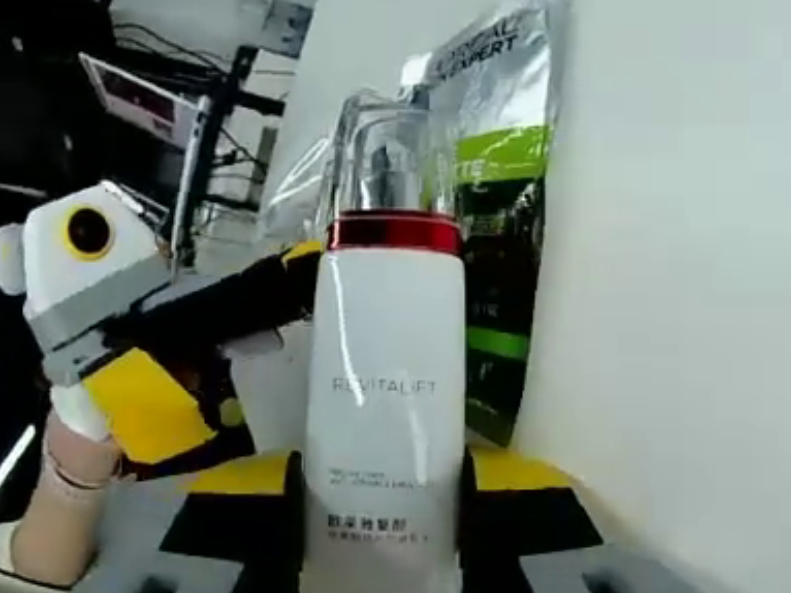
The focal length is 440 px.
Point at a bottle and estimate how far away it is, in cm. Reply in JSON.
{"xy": [383, 445], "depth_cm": 8.9}
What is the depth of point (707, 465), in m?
0.07
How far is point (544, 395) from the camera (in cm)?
11.7
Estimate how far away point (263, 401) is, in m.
0.42
